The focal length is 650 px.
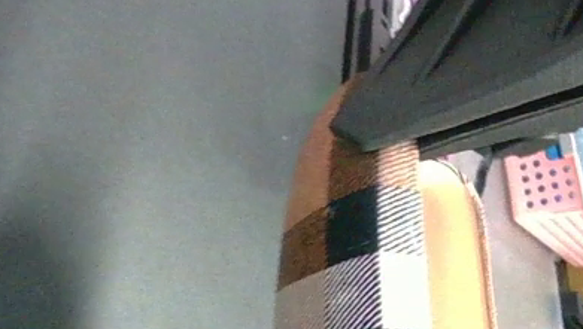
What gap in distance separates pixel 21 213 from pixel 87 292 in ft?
0.127

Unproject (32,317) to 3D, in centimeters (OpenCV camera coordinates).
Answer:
(-8.7, 5.1, 22.4)

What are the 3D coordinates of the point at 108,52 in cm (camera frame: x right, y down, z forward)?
(-7.9, -4.8, 27.7)

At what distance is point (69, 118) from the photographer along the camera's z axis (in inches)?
9.99

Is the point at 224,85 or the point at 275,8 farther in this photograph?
the point at 275,8

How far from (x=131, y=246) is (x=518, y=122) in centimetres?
17.1

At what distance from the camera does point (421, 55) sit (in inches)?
6.33

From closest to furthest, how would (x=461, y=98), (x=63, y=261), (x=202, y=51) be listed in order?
(x=461, y=98) < (x=63, y=261) < (x=202, y=51)

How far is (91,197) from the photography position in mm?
255

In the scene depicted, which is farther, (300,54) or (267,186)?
(300,54)

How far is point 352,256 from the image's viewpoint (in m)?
0.150

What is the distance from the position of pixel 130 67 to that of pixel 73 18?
1.31 inches

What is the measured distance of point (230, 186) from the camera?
0.327 metres

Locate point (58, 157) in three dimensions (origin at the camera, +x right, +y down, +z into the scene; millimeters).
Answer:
(-87, -3, 247)

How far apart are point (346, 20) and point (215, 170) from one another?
8.59 inches

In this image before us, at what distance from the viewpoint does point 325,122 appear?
0.173 meters

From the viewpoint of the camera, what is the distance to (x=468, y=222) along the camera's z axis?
17.0 cm

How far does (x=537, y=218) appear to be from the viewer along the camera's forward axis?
0.712 m

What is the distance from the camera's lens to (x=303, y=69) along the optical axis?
0.415 metres

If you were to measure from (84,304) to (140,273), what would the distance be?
3.0 cm

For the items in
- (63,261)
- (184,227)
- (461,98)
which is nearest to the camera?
(461,98)

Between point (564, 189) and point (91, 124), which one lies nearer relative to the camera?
point (91, 124)

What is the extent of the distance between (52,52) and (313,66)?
0.207m
